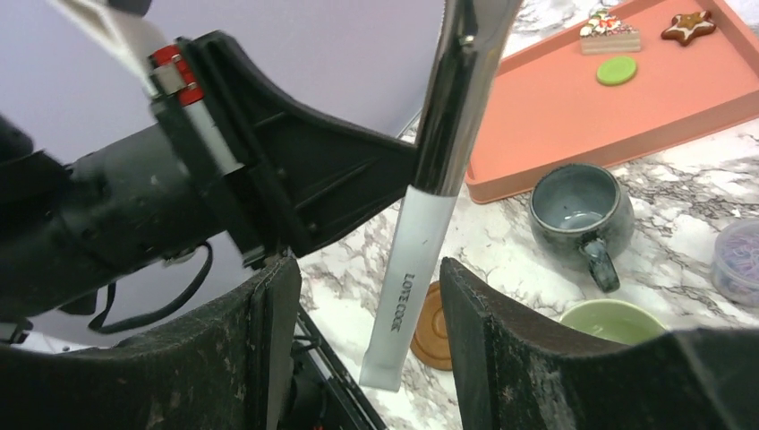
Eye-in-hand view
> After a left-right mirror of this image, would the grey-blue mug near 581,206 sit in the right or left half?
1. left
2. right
1. left
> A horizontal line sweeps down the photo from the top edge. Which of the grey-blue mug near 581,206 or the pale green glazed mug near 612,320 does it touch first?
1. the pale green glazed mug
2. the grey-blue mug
2. the grey-blue mug
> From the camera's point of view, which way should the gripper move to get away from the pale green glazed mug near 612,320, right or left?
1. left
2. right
1. left
